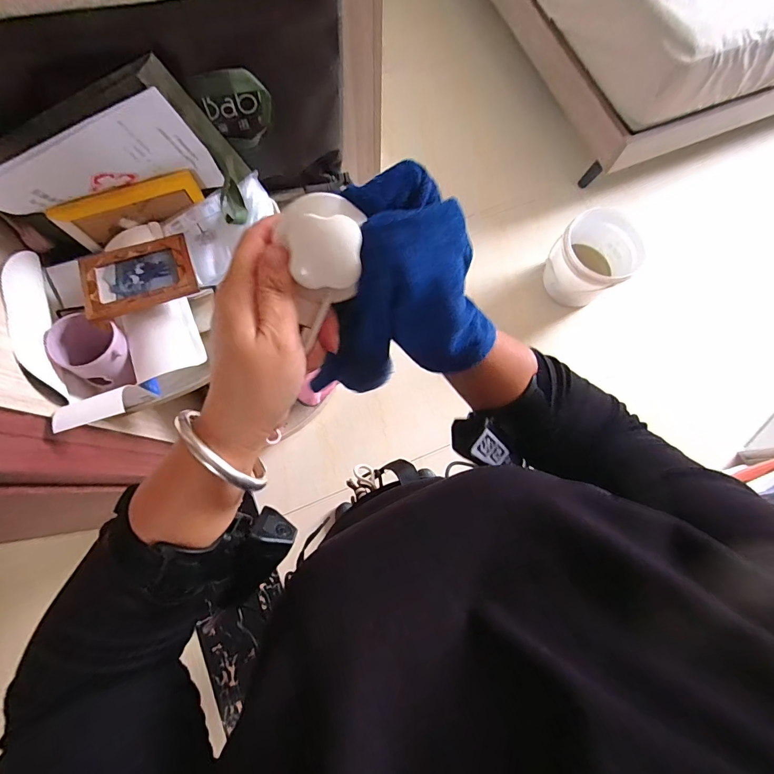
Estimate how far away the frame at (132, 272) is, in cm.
60.2
